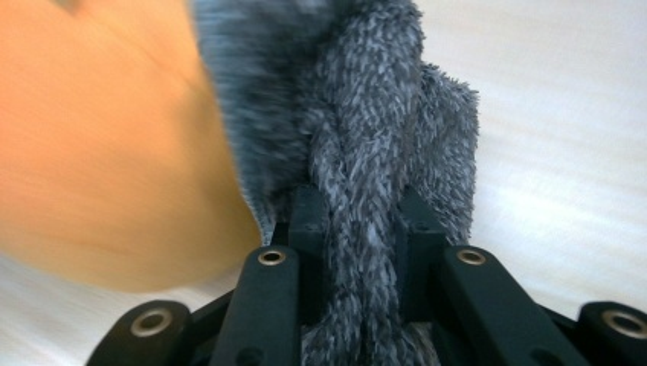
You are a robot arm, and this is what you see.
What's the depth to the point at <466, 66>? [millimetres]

206 mm

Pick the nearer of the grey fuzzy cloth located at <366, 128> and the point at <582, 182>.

The grey fuzzy cloth located at <366, 128>

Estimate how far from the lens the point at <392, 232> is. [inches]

3.2 in

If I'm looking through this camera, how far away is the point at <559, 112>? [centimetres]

18.6 cm

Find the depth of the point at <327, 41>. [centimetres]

9.1 cm

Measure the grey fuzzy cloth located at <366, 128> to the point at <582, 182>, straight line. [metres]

0.144 m

